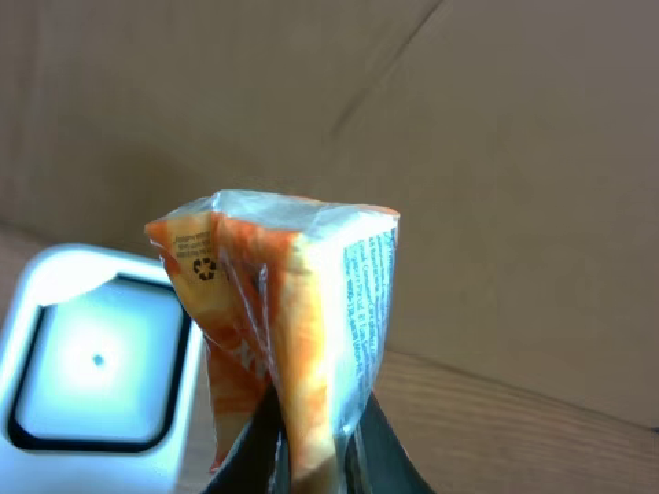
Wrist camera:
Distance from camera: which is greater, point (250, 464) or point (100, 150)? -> Point (100, 150), it's more distant.
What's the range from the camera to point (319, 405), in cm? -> Close to 6.9 cm.
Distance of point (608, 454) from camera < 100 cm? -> Yes.
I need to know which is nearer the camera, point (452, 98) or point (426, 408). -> That's point (452, 98).
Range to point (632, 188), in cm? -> 28.4 cm or so.
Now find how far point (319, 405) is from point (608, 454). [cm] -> Somewhere around 58.7 cm.
